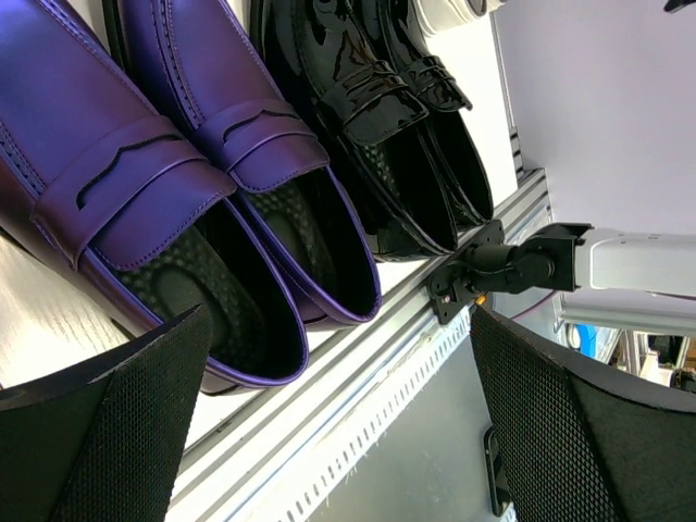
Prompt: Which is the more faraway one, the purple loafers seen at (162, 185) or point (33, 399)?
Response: The purple loafers seen at (162, 185)

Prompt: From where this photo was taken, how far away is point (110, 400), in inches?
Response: 3.4 in

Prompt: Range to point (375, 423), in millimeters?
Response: 463 mm

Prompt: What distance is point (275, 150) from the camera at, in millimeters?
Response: 253 mm

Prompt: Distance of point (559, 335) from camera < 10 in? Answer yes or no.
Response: No

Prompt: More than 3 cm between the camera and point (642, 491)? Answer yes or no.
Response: Yes

